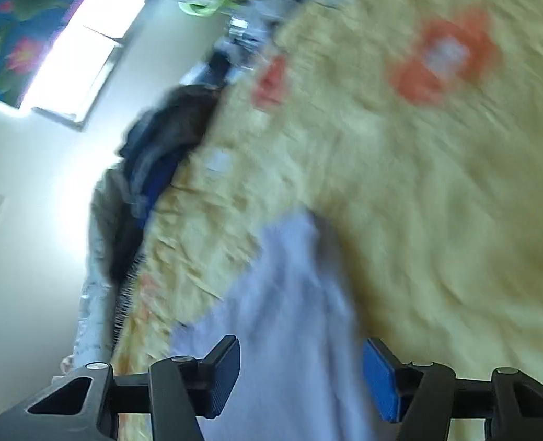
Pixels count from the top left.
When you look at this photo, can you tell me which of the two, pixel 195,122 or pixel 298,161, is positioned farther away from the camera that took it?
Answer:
I'd go with pixel 195,122.
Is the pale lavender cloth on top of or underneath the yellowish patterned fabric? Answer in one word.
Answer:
On
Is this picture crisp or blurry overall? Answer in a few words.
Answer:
Rather blurry overall.
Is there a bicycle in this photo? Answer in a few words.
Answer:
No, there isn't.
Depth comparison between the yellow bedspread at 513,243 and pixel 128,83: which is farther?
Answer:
That's pixel 128,83.
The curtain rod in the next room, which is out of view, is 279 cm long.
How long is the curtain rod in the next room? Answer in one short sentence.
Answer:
The curtain rod is 279 cm long.
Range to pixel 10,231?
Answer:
That's 1753 mm.
